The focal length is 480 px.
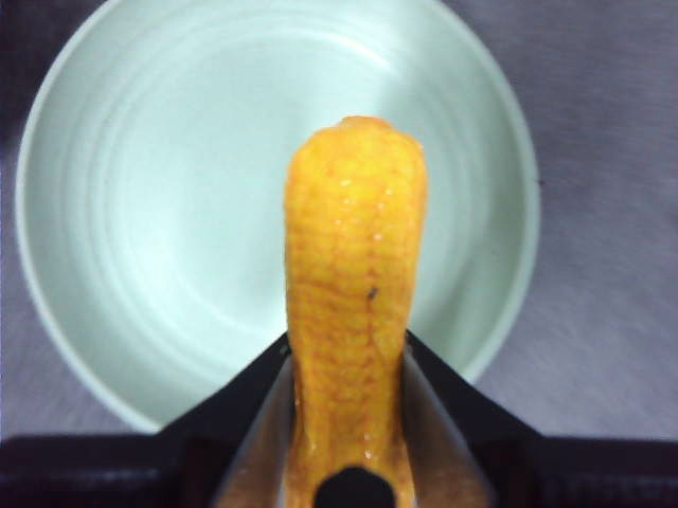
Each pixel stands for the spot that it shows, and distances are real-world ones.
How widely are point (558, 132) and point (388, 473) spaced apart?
17.7 cm

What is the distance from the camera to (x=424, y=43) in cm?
20.0

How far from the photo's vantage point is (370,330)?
0.11m

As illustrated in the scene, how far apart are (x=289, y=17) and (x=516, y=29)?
0.340 feet

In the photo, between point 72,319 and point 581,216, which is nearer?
point 72,319

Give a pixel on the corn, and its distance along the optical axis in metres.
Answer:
(355, 287), 0.103 metres

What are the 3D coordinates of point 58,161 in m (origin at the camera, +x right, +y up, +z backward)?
(-0.115, 0.036, -0.191)

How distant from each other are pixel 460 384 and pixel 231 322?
0.13m

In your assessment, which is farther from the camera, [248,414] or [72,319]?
[72,319]

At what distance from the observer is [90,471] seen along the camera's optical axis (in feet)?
0.17

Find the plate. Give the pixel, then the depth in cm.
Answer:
(128,243), 20.4 cm

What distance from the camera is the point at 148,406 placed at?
0.19 metres

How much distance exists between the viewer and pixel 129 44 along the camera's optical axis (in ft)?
0.63

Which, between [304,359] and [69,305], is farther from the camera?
[69,305]

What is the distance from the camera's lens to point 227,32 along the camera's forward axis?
7.92 inches

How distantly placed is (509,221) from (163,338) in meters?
0.15

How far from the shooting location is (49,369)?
0.688 feet

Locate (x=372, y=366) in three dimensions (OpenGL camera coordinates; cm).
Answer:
(0.6, -2.6, -10.8)

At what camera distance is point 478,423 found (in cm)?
8.5
